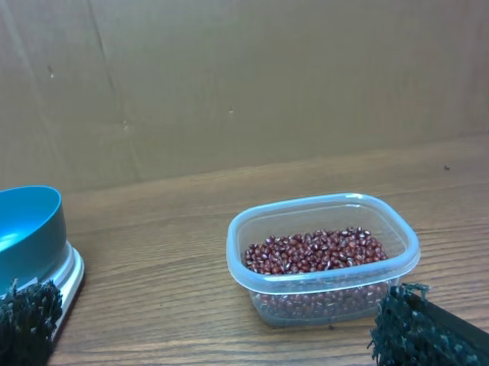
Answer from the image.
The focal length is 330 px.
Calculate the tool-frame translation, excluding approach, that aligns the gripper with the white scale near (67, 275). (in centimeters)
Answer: 17.5 cm to the left; 17.9 cm down.
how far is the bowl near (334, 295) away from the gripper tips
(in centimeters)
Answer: About 19.9 cm.
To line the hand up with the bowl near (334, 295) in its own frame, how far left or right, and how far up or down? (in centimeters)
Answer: 8.9 cm to the right; 12.1 cm down.
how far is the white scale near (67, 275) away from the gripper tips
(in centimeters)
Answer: About 33.3 cm.
